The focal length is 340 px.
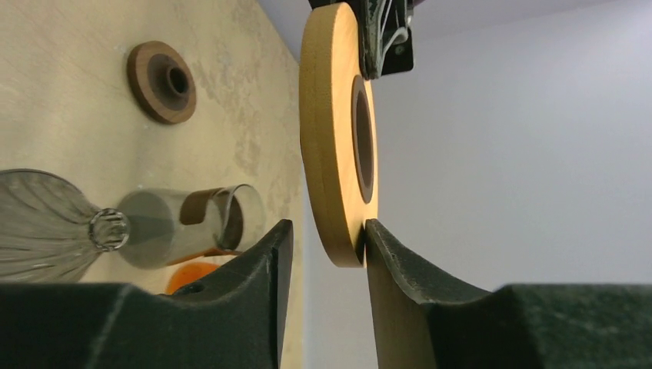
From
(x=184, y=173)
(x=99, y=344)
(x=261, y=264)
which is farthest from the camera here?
(x=184, y=173)

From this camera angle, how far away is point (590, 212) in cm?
66.4

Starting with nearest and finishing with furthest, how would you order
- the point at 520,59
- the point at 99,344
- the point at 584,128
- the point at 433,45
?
the point at 99,344
the point at 584,128
the point at 520,59
the point at 433,45

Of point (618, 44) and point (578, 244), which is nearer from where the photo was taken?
point (578, 244)

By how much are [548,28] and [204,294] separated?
1002mm

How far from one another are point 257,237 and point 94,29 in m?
0.270

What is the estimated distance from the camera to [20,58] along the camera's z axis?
10.68 inches

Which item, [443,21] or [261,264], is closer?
[261,264]

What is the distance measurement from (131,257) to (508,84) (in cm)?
83.2

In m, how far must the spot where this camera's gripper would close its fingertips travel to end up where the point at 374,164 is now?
0.053

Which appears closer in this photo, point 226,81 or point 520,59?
point 226,81

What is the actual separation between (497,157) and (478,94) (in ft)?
0.544

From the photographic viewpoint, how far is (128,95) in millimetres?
366

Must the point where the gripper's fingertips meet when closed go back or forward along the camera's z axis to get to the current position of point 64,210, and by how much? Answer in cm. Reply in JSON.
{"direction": "forward", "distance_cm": 13.7}

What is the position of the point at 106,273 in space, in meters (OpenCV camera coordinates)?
(-0.218, 0.081, 0.320)

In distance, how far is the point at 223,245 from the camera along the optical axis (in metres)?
0.323

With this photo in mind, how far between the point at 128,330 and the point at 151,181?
0.396m

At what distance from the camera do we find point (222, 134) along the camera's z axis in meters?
0.532

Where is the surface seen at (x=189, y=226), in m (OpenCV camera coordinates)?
(-0.135, 0.034, 0.315)

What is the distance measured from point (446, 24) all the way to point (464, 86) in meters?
0.166

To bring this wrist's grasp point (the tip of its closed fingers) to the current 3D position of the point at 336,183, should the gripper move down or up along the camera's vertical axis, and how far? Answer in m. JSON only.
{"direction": "up", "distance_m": 0.017}

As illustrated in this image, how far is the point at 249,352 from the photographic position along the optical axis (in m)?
0.070

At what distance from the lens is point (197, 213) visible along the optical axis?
1.031 ft

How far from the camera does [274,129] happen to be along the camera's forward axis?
72.2cm

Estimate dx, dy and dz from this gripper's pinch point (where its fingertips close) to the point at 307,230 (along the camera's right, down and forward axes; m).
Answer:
(-0.059, 0.085, 0.682)

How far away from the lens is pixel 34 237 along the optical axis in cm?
26.2

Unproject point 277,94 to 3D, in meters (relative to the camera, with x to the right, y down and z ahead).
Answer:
(-0.125, -0.215, 0.756)
